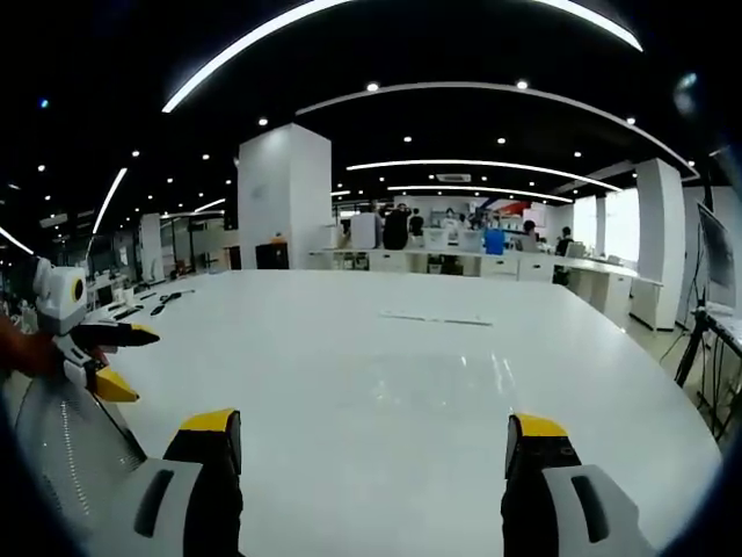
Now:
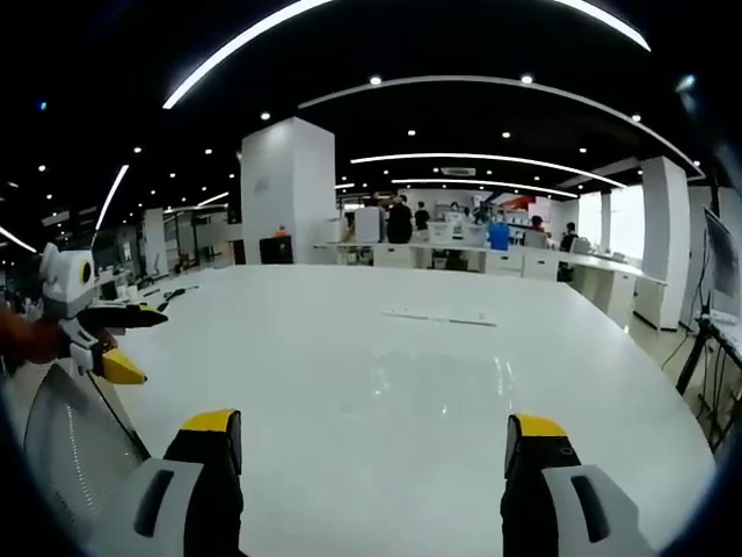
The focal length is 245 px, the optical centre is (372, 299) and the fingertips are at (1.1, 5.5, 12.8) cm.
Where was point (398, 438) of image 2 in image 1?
[397, 437]
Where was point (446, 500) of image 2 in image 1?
[447, 498]
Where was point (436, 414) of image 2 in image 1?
[435, 413]
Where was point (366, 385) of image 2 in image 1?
[365, 386]
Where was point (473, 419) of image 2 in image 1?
[472, 417]
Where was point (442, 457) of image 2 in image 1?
[442, 455]
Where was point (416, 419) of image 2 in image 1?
[415, 418]
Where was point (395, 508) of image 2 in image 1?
[395, 507]
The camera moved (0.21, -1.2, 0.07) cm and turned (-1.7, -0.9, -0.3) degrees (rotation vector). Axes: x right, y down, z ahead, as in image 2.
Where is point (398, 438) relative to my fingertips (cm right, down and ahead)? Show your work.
Same point in image 1: (397, 437)
Lens distortion: too large to triangulate
Estimated depth: about 25.4 cm
Right of the camera: about 3.1 cm
Down from the camera: about 16.3 cm
From the fingertips = (right, down, depth) - fingertips = (3.1, 16.3, 25.4) - (1.1, 5.5, 12.8) = (2.0, 10.8, 12.6) cm
Would the fingertips close on that exact spot? no
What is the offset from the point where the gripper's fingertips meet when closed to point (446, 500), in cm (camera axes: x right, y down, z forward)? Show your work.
Same point in image 1: (447, 498)
Lens distortion: too large to triangulate
Estimated depth: about 16.5 cm
Right of the camera: about 7.1 cm
Down from the camera: about 19.1 cm
From the fingertips = (right, down, depth) - fingertips = (7.1, 19.1, 16.5) - (1.1, 5.5, 12.8) = (6.0, 13.6, 3.7) cm
Would the fingertips close on that exact spot? no
